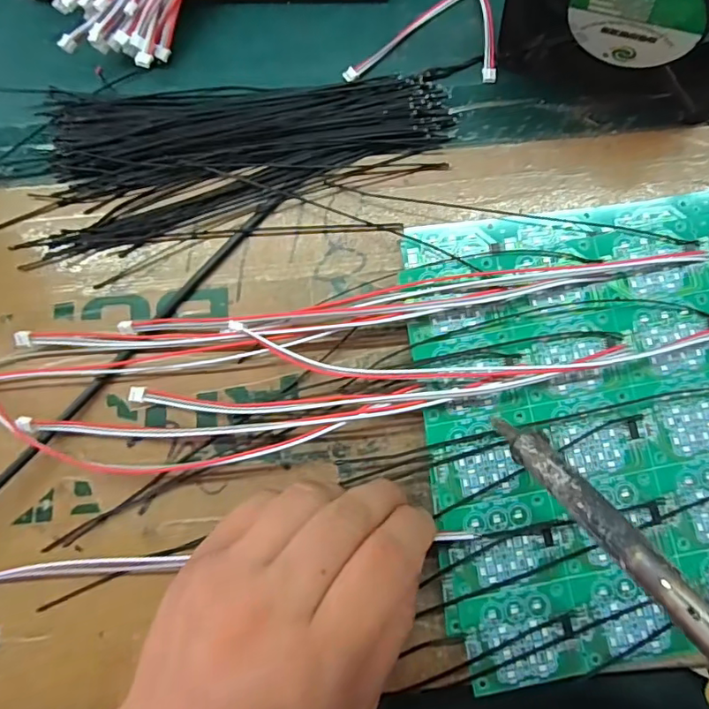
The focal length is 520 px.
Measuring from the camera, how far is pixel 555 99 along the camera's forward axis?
26.3 cm

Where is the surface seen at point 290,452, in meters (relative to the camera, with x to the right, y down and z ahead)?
(-0.030, 0.046, 0.271)

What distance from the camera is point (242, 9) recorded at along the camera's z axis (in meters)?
0.30

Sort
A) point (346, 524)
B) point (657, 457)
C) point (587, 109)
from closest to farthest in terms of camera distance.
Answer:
point (346, 524) → point (657, 457) → point (587, 109)

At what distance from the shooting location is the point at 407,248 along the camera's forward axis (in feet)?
0.84

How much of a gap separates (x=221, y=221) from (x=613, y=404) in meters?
0.22

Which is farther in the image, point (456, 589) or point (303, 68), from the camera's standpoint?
point (303, 68)

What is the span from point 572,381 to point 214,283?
190mm

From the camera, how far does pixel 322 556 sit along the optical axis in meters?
0.20

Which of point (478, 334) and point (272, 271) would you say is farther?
point (272, 271)

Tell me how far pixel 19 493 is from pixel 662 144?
37.6 cm

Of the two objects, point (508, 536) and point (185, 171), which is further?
point (185, 171)

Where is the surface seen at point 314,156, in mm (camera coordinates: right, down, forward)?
(-21, -108, 274)

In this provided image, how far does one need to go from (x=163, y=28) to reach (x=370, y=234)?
0.557 ft

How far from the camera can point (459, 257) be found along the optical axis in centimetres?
25.1

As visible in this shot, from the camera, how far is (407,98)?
0.26 metres

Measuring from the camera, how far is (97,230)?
11.51 inches

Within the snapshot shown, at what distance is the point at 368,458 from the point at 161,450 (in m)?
0.10

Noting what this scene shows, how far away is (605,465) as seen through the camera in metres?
0.23

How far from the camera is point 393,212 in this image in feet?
0.89

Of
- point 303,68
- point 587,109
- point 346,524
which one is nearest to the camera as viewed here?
point 346,524

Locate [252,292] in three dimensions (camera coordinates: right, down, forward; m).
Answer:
(-0.051, -0.035, 0.279)

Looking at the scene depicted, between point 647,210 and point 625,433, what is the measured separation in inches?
4.42
